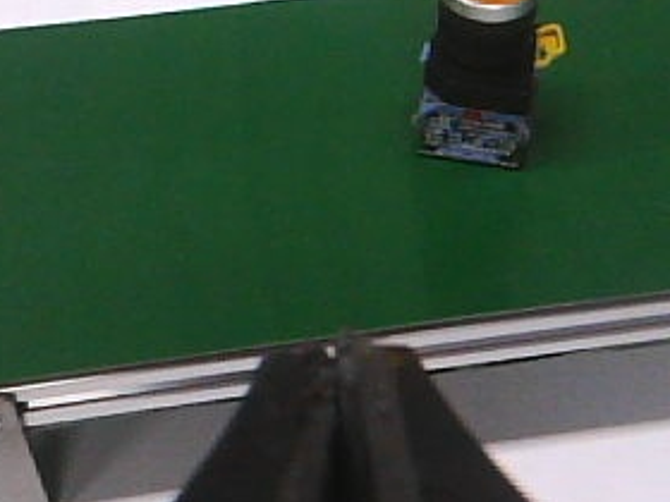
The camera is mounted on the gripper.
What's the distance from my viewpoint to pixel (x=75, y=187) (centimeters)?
36.0
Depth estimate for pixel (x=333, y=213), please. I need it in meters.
0.354
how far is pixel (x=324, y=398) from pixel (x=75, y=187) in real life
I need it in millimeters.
269
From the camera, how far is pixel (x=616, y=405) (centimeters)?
39.2
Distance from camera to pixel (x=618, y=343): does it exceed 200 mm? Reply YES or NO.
YES.
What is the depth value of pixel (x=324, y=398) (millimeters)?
106
